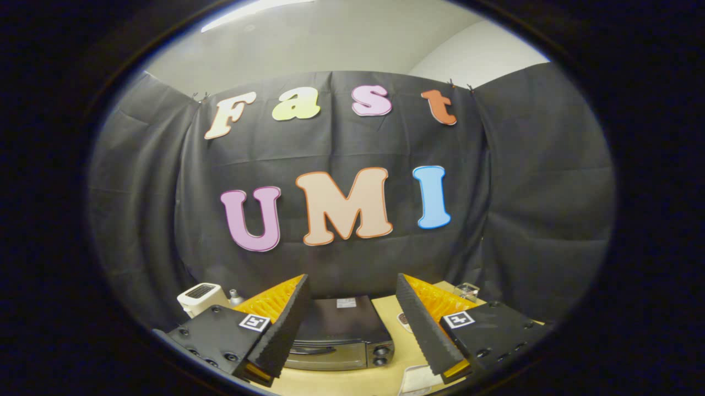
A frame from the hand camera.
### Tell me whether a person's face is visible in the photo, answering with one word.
No

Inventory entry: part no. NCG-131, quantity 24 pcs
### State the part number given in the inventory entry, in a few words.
NCG-131

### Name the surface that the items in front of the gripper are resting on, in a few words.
A pale yellowish tabletop

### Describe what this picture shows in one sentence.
A fisheye view past two gripper fingers shows a dark toaster oven on a table, with colorful letters spelling "Fast UMI" on a black curtain behind it.

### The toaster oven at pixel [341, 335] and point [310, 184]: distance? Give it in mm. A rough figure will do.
586

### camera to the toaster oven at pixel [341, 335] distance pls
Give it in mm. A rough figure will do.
269

